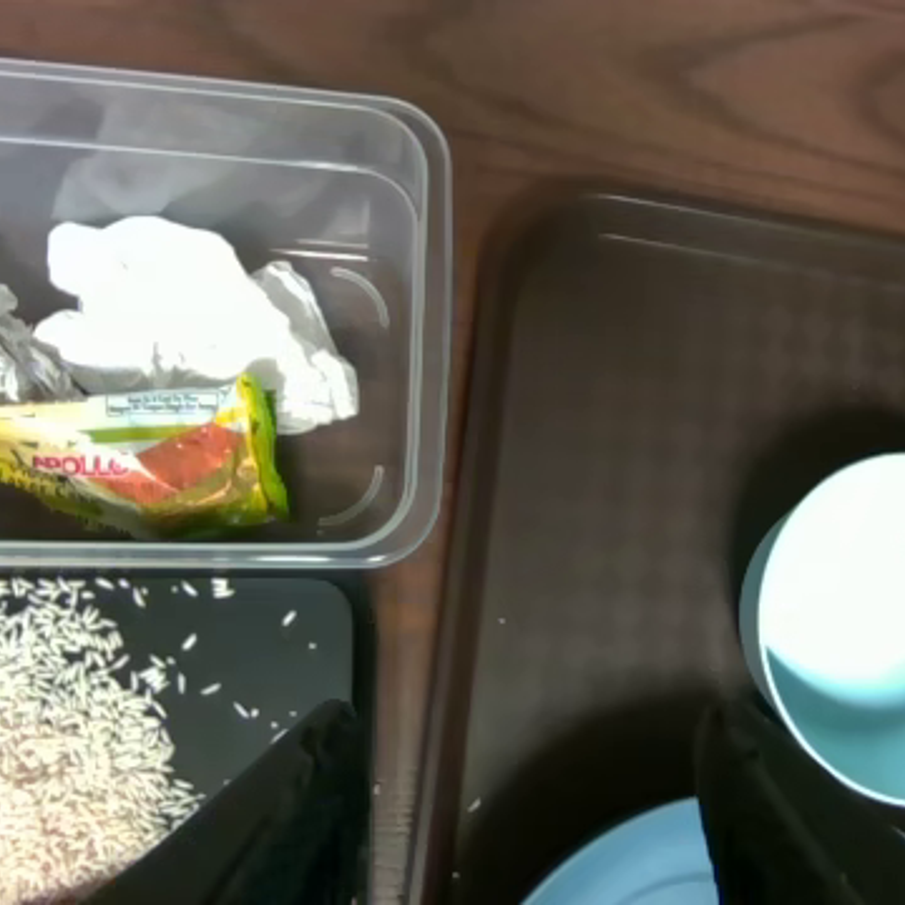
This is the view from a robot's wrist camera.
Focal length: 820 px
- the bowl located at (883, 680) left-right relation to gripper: right
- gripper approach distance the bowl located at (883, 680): 7 in
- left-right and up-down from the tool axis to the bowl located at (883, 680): 6 in to the right and 6 in down
